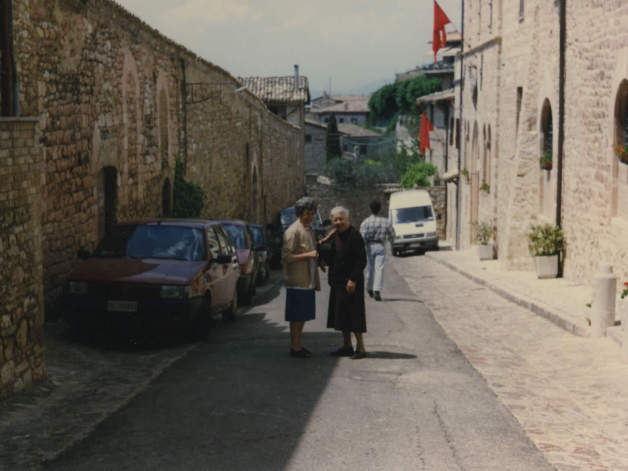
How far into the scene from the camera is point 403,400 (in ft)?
24.1

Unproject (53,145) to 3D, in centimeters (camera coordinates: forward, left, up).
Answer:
(1181, 362, 125)

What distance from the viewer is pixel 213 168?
78.7 feet

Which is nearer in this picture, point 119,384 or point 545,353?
point 119,384

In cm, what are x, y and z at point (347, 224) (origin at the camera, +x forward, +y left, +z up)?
(939, -37, 12)

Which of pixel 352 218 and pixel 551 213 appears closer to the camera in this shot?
pixel 551 213

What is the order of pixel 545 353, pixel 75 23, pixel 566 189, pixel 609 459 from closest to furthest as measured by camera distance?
pixel 609 459 → pixel 545 353 → pixel 75 23 → pixel 566 189

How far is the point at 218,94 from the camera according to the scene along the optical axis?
24.2m

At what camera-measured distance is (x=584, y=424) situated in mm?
7199

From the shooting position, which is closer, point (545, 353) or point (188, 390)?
point (188, 390)

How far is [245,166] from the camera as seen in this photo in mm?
29731

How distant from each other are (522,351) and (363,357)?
2.55 m

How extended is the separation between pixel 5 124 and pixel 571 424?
17.8 feet

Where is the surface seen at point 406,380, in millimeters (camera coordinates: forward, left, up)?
(8172, -886, -1395)

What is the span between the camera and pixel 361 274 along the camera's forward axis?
9208 mm

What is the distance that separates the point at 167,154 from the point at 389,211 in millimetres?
17039

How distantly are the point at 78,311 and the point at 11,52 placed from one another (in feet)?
10.3

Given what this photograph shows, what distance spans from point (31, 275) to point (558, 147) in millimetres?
11860

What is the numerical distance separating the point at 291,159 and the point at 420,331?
117ft

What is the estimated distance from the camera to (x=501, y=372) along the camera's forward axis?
30.3 ft

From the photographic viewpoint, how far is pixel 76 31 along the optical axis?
42.7ft

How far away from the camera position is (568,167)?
16386 millimetres

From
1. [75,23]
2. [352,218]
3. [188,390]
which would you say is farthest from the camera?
[352,218]
